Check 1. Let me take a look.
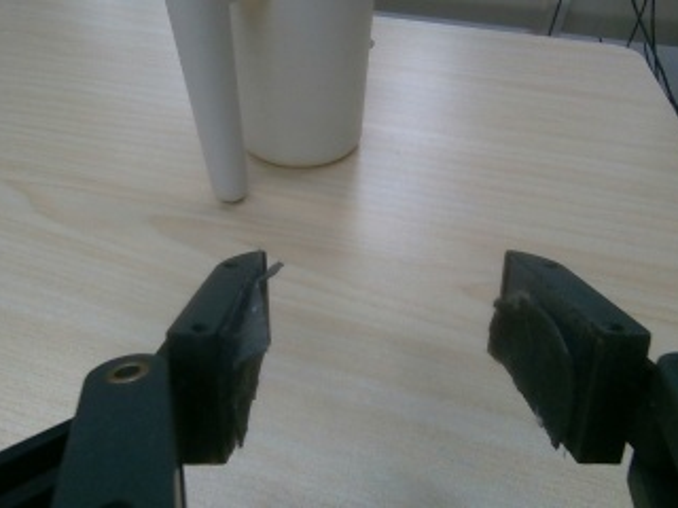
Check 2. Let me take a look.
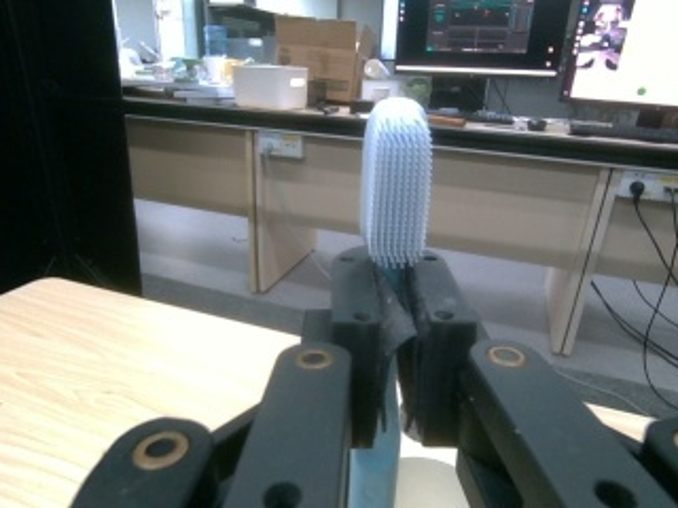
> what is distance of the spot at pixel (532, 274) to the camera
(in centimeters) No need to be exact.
~220 centimetres
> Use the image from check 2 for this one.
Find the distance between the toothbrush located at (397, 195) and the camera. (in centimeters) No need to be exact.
~9 centimetres
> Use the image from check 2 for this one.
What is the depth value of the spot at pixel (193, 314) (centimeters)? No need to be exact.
~56 centimetres
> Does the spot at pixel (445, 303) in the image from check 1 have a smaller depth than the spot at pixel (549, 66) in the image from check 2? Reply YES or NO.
YES
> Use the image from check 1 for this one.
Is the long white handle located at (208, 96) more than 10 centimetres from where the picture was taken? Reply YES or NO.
YES
